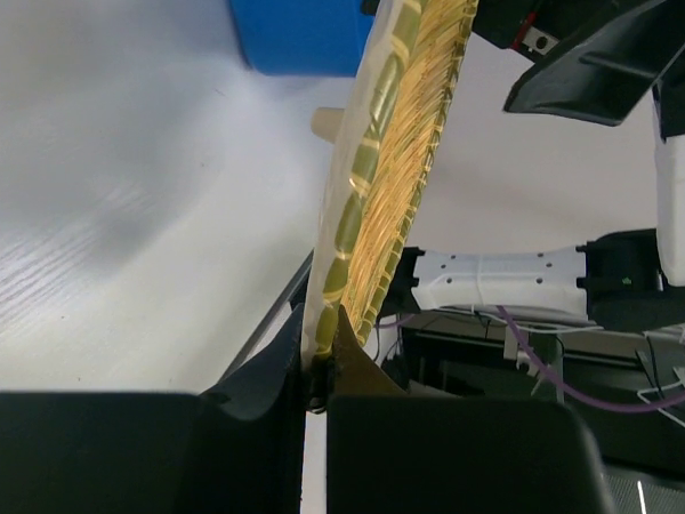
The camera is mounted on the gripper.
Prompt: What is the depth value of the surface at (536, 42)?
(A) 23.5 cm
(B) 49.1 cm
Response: A

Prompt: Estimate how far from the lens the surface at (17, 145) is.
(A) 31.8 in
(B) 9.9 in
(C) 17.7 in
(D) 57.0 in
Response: B

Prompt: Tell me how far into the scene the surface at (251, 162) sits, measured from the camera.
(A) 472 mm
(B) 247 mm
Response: A

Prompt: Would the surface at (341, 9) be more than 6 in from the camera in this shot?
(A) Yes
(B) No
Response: A

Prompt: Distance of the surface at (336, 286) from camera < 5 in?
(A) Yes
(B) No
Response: A

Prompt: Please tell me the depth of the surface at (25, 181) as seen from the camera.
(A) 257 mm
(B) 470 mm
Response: A

